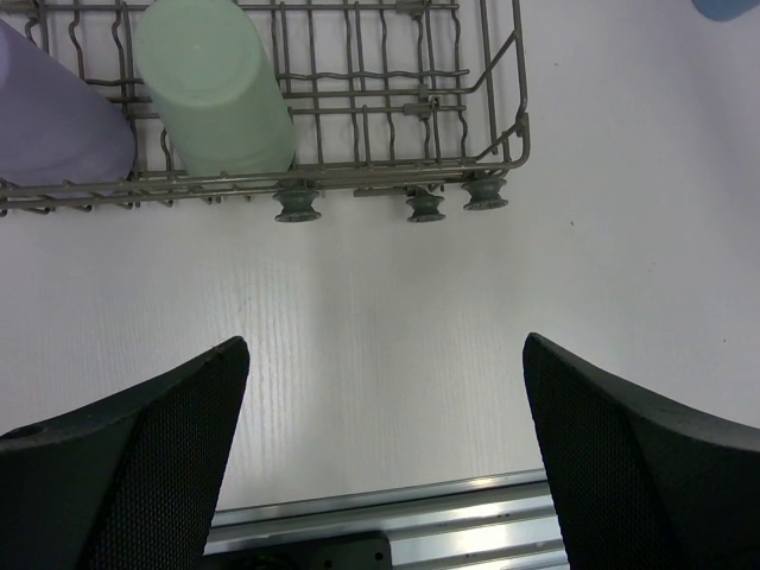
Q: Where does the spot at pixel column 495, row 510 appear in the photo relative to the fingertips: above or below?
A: below
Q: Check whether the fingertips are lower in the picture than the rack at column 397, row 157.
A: yes
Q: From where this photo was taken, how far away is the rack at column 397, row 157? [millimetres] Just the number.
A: 377
